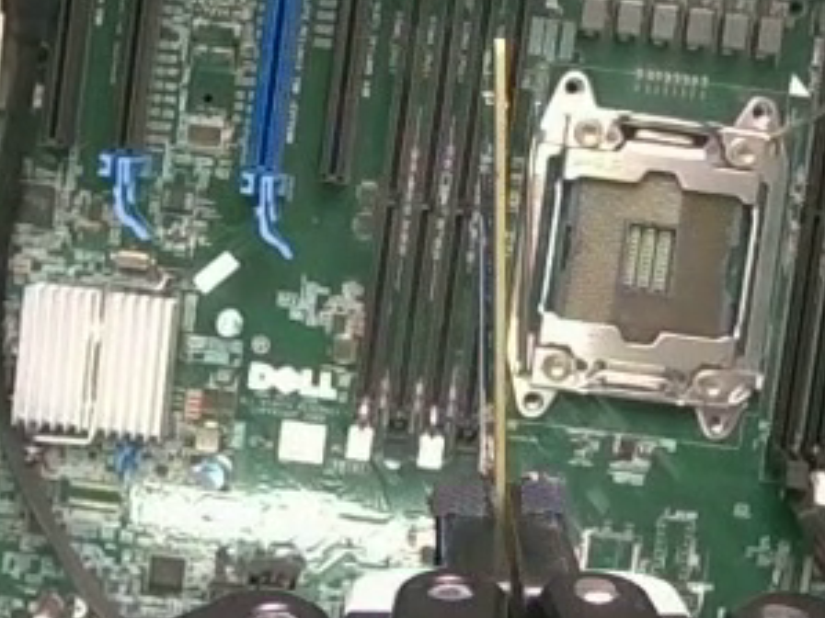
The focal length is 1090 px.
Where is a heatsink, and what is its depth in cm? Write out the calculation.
Position in the image: (97, 360)
Edge pixels: (16, 353), (173, 365)
Size in pixels = √((173 − 16)² + (365 − 353)²) = 157 px
Real size ≈ 4.6 cm
Distance from the camera = focal length × real size / size in pixels = 1090 × 4.6 / 157 = 31.9 cm
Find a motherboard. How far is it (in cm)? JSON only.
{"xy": [379, 202], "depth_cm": 32.2}
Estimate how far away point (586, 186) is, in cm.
32.1
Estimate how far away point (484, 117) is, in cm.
32.1
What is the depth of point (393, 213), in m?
0.321
